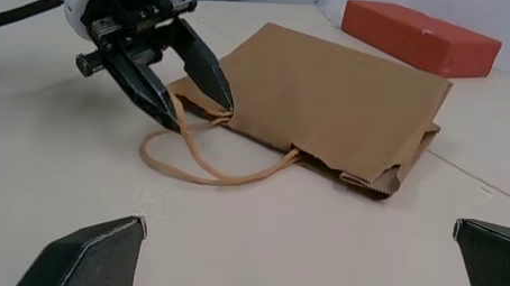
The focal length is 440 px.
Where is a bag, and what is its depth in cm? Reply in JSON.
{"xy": [349, 114], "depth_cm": 33.1}
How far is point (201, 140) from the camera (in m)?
0.321
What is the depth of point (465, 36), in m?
0.609
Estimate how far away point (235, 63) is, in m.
0.384
